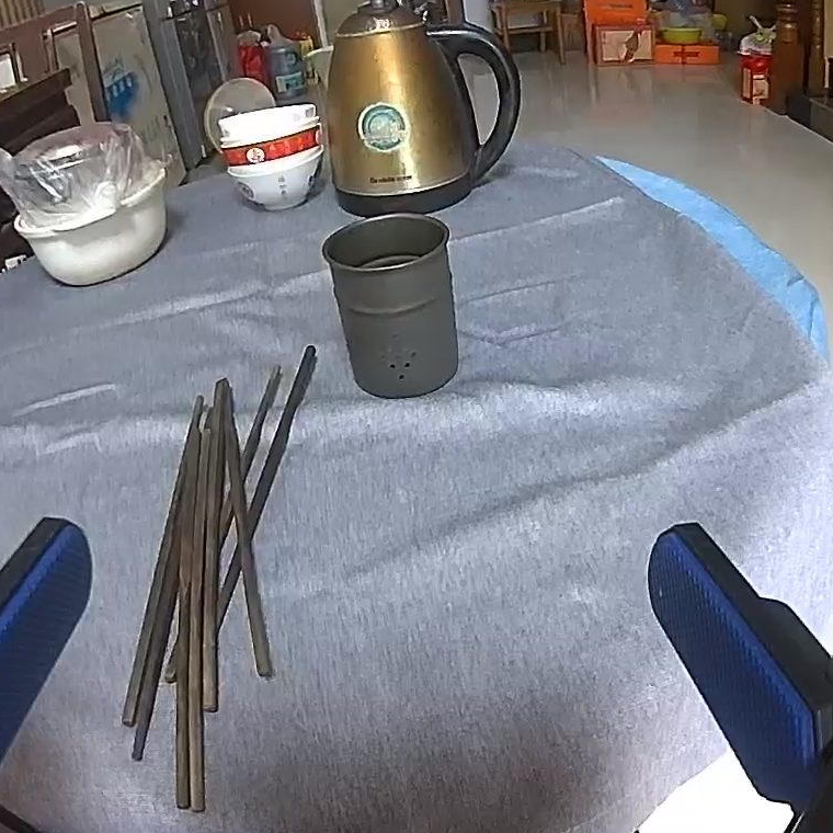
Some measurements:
Input: What depth would a depth sensor at the camera report for the gold kettle at pixel (404, 150)?
Output: roughly 672 millimetres
Input: What depth would a depth sensor at the camera report for the perforated dark metal holder cup at pixel (410, 289)?
Output: roughly 406 millimetres
Input: How long do you think the perforated dark metal holder cup at pixel (410, 289) is?
Output: roughly 126 millimetres
Input: Can the hand, opened 30 millimetres, get around the perforated dark metal holder cup at pixel (410, 289)?
Output: no
Input: I'm wondering how far the perforated dark metal holder cup at pixel (410, 289) is from the gold kettle at pixel (404, 150).
Output: roughly 309 millimetres
